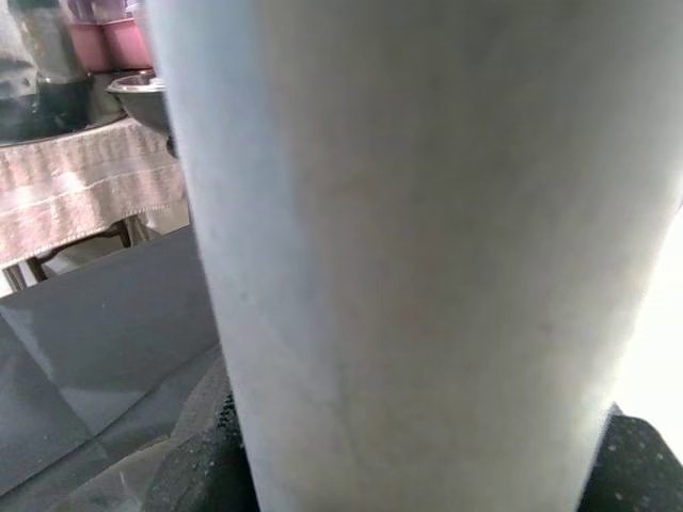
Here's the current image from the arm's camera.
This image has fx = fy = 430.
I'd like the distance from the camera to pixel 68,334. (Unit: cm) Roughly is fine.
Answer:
~30 cm.
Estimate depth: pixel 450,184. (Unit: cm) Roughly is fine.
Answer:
~4 cm.
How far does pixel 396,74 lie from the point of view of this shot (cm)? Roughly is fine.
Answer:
~4 cm.
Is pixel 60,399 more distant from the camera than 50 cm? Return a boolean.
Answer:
False
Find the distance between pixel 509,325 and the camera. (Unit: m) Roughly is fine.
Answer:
~0.05 m.
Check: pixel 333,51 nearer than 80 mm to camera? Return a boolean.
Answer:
True
